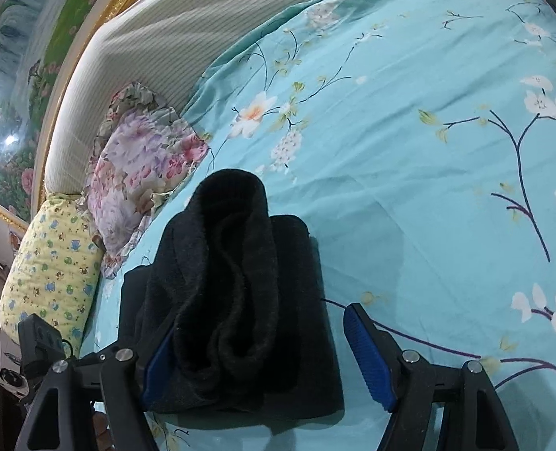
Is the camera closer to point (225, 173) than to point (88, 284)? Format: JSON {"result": true}
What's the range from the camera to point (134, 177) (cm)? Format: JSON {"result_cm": 44.8}
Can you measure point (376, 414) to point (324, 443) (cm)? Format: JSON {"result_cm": 3.3}
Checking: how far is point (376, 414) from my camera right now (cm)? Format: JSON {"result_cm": 7.8}
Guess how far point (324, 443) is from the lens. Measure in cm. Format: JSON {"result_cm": 8.5}
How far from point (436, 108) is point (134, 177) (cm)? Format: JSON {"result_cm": 52.1}
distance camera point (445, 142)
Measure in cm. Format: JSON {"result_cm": 11.6}
